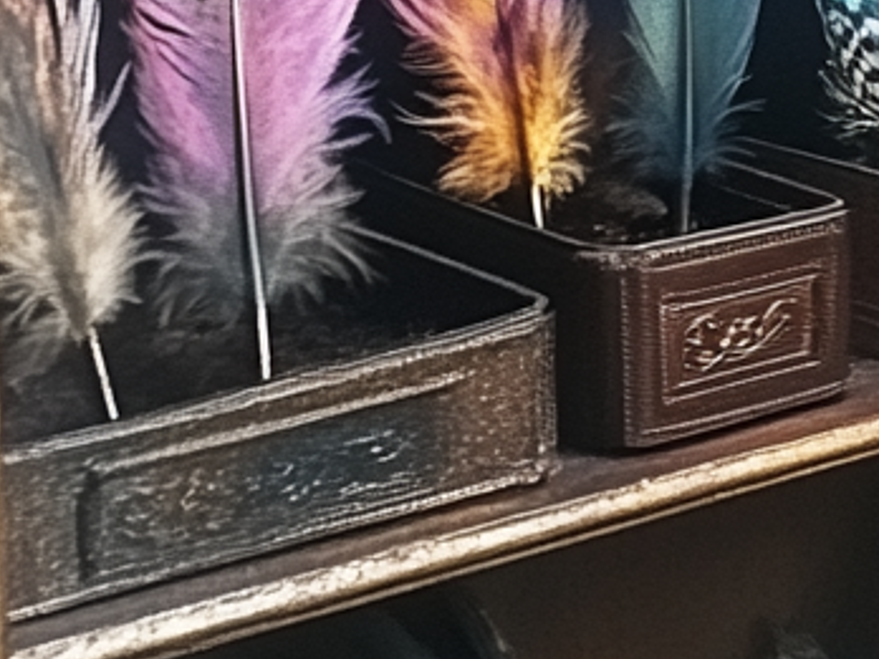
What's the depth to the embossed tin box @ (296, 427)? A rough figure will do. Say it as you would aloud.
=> One hundred four centimetres
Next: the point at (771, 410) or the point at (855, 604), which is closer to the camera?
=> The point at (771, 410)
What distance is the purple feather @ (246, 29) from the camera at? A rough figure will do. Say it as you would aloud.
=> One hundred seven centimetres
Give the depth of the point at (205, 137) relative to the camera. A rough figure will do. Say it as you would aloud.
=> One hundred seven centimetres
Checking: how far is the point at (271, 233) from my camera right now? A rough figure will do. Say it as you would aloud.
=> One hundred eight centimetres
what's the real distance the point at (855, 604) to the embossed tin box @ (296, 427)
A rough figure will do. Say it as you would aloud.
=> Thirty-eight centimetres
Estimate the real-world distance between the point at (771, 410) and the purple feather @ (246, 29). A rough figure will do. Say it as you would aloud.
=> Seventeen centimetres
